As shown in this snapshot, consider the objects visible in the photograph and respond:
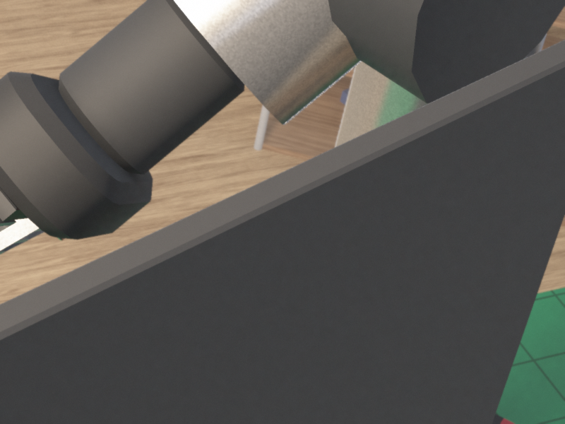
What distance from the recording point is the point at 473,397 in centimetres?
55.1

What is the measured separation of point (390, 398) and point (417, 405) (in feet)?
0.060

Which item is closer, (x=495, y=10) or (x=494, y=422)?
(x=495, y=10)

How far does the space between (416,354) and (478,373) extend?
46mm

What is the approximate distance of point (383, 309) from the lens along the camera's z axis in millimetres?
473

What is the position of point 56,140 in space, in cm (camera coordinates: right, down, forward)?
(-6.4, -2.0, 53.3)

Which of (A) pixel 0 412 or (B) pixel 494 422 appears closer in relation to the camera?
(A) pixel 0 412

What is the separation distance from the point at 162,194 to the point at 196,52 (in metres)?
1.826

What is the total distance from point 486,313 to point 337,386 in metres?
0.063

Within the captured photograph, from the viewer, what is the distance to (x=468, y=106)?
0.446m

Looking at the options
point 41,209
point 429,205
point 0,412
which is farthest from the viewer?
point 41,209

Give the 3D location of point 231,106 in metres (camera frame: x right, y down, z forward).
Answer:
(-0.070, -0.144, 2.556)

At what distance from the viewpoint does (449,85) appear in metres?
0.561

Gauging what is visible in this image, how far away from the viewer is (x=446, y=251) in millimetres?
481

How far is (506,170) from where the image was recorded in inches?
18.85

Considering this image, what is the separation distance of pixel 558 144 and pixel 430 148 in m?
0.063

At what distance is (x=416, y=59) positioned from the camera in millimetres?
534

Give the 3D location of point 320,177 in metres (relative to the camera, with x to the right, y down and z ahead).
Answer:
(0.008, -0.008, 0.415)

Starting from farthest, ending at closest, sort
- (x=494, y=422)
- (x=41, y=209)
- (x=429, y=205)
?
1. (x=494, y=422)
2. (x=41, y=209)
3. (x=429, y=205)

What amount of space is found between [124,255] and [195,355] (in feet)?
0.141

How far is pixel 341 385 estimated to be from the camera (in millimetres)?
481

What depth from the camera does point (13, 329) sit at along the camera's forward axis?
0.361 m
